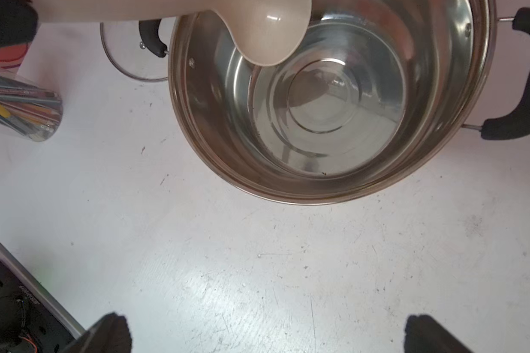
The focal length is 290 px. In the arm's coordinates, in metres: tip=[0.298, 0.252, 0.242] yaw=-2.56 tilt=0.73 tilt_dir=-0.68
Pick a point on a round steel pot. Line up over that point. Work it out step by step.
Round steel pot: at (313, 130)
Where the gripper would land: (329, 267)
Error right in the picture ~ -0.013 m
Error up in the picture ~ 0.147 m
Picture right, in the arm's axes = (cos(yaw), sin(yaw)) = (cos(-2.56), sin(-2.56)) = (-0.836, -0.549)
Picture up, in the arm's axes = (-sin(yaw), cos(yaw)) = (0.549, -0.836)
Move = error right * picture right + error up * picture up = -0.013 * (-0.836, -0.549) + 0.147 * (0.549, -0.836) = (0.092, -0.116) m
Target = tip + move = (0.298, 0.252) + (0.092, -0.116) = (0.390, 0.136) m
Distance to move = sqrt(0.092**2 + (-0.116)**2) = 0.148 m
Lined up before moving (within 0.02 m)? 0.148 >= 0.02, so no
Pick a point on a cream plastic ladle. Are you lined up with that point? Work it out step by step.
Cream plastic ladle: at (261, 5)
Where the gripper would land: (329, 267)
Error right in the picture ~ -0.049 m
Error up in the picture ~ 0.239 m
Picture right, in the arm's axes = (cos(yaw), sin(yaw)) = (cos(-2.56), sin(-2.56)) = (-0.836, -0.549)
Picture up, in the arm's axes = (-sin(yaw), cos(yaw)) = (0.549, -0.836)
Move = error right * picture right + error up * picture up = -0.049 * (-0.836, -0.549) + 0.239 * (0.549, -0.836) = (0.172, -0.173) m
Target = tip + move = (0.298, 0.252) + (0.172, -0.173) = (0.470, 0.079) m
Distance to move = sqrt(0.172**2 + (-0.173)**2) = 0.244 m
Lined up (within 0.02 m)? 0.244 >= 0.02, so no
